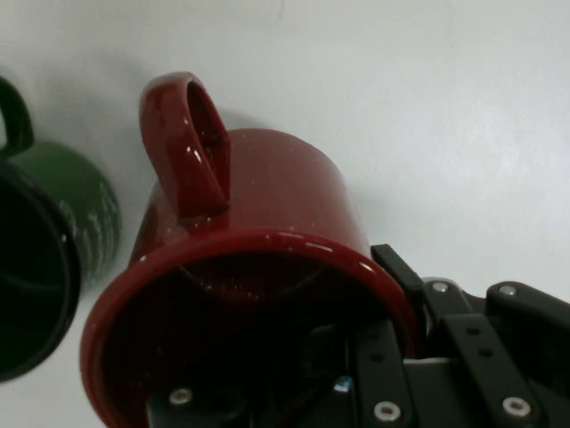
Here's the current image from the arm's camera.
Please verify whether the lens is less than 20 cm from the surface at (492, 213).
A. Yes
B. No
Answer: B
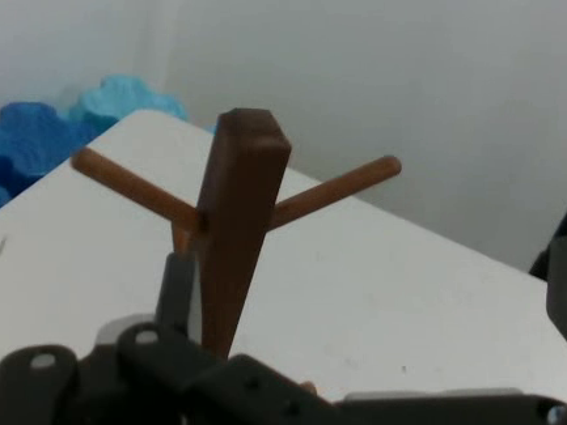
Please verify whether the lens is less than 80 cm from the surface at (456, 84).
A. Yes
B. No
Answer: B
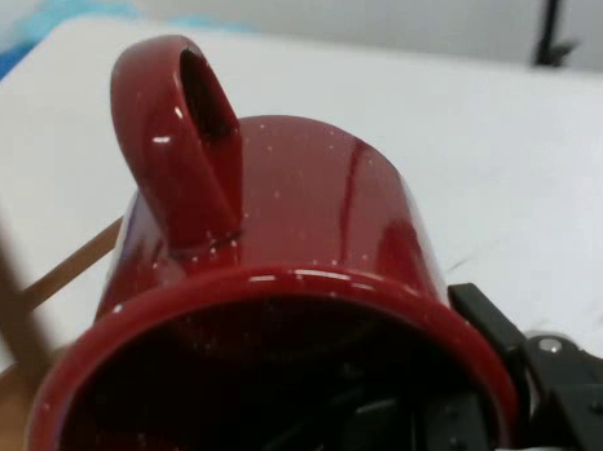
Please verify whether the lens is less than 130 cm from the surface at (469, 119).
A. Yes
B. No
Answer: A
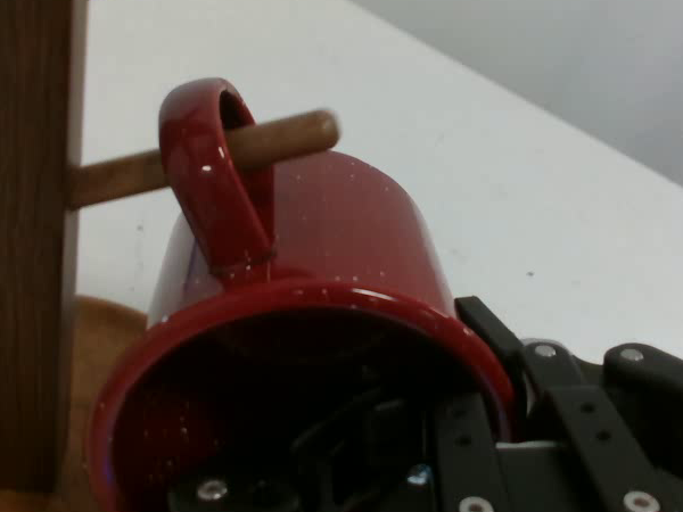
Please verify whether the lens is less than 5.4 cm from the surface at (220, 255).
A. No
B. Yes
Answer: A
